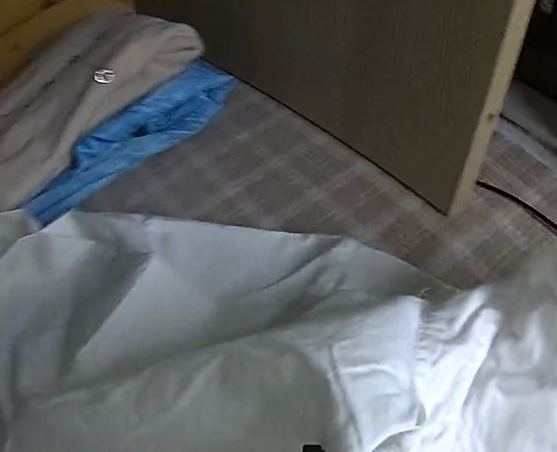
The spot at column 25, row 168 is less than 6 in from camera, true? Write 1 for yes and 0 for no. 0
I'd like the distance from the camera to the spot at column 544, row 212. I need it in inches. I'd say 11.2 in.
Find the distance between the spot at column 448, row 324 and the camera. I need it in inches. Estimated at 6.9 in.
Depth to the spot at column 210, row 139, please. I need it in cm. 38.3 cm from the camera.
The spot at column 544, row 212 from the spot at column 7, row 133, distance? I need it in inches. The distance is about 17.5 in.
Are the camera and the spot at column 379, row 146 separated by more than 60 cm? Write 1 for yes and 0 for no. 0
